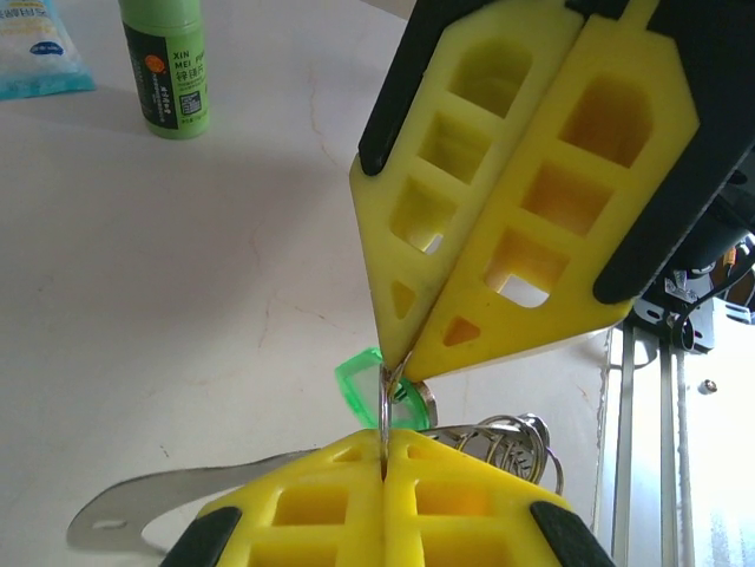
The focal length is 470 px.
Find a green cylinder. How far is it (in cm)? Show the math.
Position in the image: (163, 28)
Edge pixels: (134, 72), (205, 61)
Span in the image = sqrt((205 - 134)**2 + (72 - 61)**2) = 72 px
Physical span ~ 4.9 cm
Distance = focal length * physical span / span in the image = 470 * 4.9 / 72 = 32.0 cm
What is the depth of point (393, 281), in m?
0.080
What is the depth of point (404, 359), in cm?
8.1
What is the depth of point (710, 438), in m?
0.311
